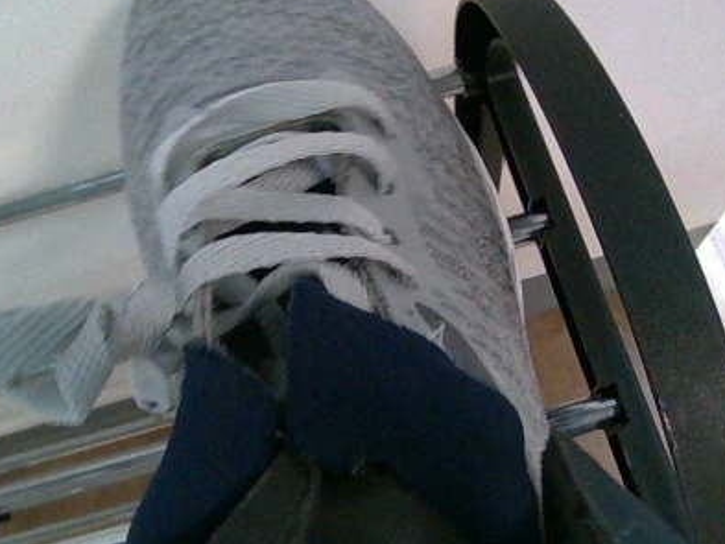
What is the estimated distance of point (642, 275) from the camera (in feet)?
0.47

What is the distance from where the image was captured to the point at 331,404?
90 millimetres

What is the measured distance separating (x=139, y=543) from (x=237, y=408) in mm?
19

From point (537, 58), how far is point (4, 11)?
0.16 meters

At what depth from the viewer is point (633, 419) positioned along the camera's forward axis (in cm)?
15.2

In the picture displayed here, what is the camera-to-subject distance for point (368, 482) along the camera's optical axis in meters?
0.09

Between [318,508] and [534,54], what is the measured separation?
12.8 cm

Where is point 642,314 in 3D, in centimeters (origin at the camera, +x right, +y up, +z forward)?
(5.4, -0.8, 14.0)

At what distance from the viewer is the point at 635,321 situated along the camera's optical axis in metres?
0.14

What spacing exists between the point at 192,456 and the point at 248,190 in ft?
0.19

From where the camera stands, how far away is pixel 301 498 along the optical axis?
0.08m

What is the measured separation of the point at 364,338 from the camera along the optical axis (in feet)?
0.31

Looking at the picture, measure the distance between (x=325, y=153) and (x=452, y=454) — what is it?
0.07 meters

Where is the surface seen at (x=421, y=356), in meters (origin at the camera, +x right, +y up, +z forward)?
(0.008, -0.011, 0.094)

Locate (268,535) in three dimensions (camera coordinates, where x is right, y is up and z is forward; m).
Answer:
(-0.009, -0.027, 0.073)

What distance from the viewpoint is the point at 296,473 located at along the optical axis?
0.08 m

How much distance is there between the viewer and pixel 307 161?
13.9 cm
